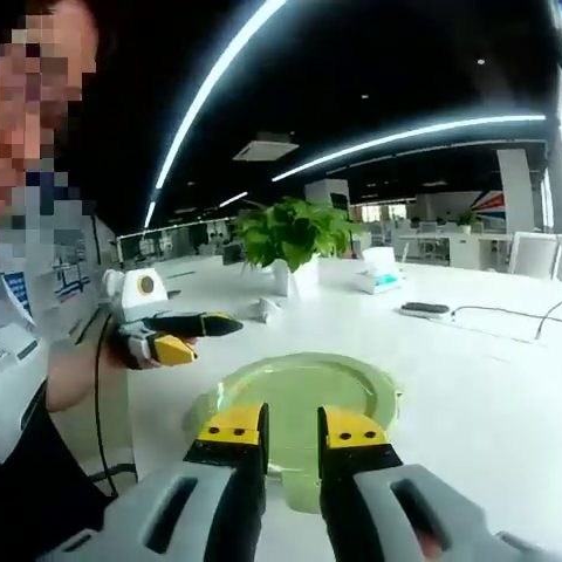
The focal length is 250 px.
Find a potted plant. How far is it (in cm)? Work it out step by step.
Position in the image: (286, 235)
Edges: (264, 267), (329, 204)
Size in the image = √((329 - 264)² + (267 - 204)²) = 91 px
Real size ≈ 26.6 cm
Distance = focal length × real size / size in the image = 250 × 26.6 / 91 = 73.1 cm
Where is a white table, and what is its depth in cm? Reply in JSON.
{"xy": [498, 386], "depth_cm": 23.4}
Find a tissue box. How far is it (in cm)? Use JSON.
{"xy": [379, 276], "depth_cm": 70.8}
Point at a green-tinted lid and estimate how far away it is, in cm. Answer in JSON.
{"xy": [303, 392], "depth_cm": 21.7}
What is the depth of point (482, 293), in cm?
59.1
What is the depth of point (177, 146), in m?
2.863
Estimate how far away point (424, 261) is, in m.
3.854
